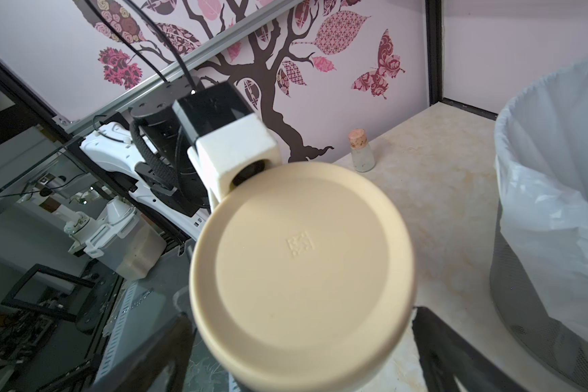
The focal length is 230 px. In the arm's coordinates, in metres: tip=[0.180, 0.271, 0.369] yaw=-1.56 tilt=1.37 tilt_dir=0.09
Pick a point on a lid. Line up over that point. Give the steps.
Lid: at (302, 273)
Going straight down, the gripper lands at: (304, 323)
Gap right in the picture ~ 0.012 m
Gap up in the picture ~ -0.001 m
Picture right, in the arm's axes = (cos(yaw), sin(yaw)) = (cos(-1.56), sin(-1.56)) = (0.011, -1.000)
Picture up, in the arm's axes = (-sin(yaw), cos(yaw)) = (1.000, 0.011)
Move = gap right * picture right + gap up * picture up = 0.012 * (0.011, -1.000) + (-0.001) * (1.000, 0.011) = (-0.001, -0.012) m
New position = tip + move = (0.180, 0.271) + (-0.001, -0.012) = (0.179, 0.259) m
Length of the move = sqrt((-0.001)**2 + (-0.012)**2) = 0.012 m
Already lined up (within 0.02 m)? 0.012 < 0.02, so yes
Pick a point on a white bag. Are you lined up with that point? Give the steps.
White bag: at (566, 124)
Going straight down, the gripper lands at: (304, 323)
Gap right in the picture ~ 0.271 m
Gap up in the picture ~ 0.203 m
Picture right, in the arm's axes = (cos(yaw), sin(yaw)) = (cos(-1.56), sin(-1.56)) = (0.011, -1.000)
Picture up, in the arm's axes = (-sin(yaw), cos(yaw)) = (1.000, 0.011)
Move = gap right * picture right + gap up * picture up = 0.271 * (0.011, -1.000) + 0.203 * (1.000, 0.011) = (0.206, -0.269) m
New position = tip + move = (0.180, 0.271) + (0.206, -0.269) = (0.386, 0.002) m
Length of the move = sqrt(0.206**2 + (-0.269)**2) = 0.339 m
Lined up (within 0.02 m)? 0.339 >= 0.02, so no
